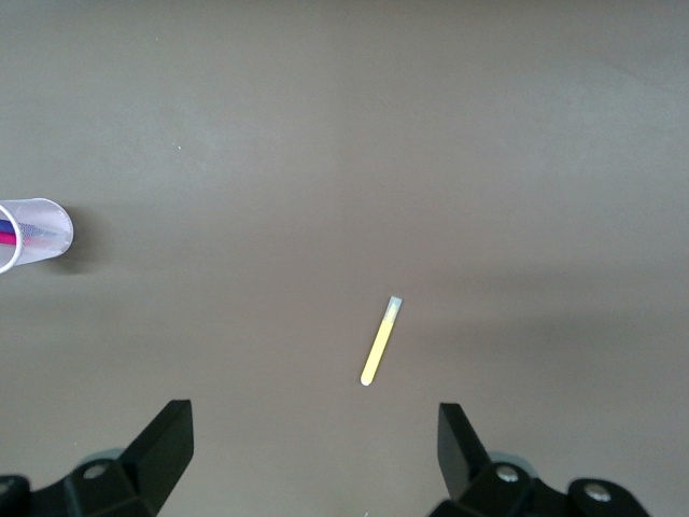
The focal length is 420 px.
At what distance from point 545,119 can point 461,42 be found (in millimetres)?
144

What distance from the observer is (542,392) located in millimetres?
589

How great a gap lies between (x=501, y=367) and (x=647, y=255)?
0.245 m

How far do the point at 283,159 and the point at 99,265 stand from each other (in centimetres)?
29.7

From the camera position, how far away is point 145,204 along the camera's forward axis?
1.834ft

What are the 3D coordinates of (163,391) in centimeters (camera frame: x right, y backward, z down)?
(-26.9, -60.4, 19.2)

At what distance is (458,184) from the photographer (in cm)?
54.4

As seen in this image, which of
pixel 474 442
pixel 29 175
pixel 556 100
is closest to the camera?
pixel 474 442

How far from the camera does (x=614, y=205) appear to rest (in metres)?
0.543

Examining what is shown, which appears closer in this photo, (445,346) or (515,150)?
(515,150)

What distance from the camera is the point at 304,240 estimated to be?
1.843 ft

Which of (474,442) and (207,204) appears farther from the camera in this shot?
(207,204)

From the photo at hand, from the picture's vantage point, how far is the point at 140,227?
0.565 meters

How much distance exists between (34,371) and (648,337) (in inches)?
34.54

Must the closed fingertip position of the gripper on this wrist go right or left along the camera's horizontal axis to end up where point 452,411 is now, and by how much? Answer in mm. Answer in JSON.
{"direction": "right", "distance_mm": 46}

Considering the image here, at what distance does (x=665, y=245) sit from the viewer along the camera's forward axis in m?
0.549

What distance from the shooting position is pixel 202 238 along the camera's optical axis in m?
0.565

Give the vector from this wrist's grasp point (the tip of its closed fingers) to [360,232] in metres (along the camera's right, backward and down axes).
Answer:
(0.028, -0.394, -0.097)

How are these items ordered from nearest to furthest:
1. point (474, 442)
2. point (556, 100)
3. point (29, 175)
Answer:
point (474, 442) < point (556, 100) < point (29, 175)

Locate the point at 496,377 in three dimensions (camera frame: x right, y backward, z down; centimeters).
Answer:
(21.2, -58.7, 16.6)

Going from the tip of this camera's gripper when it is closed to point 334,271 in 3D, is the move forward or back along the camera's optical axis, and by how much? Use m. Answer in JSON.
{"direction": "forward", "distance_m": 0.404}

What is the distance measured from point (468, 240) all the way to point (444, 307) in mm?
97

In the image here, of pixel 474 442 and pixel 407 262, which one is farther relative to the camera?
pixel 407 262

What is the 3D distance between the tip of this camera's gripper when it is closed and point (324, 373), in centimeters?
44.1

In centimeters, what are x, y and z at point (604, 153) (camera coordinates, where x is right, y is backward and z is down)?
(33.1, -53.2, -13.7)

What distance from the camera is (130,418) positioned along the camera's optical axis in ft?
2.010

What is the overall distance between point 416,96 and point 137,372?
1.785ft
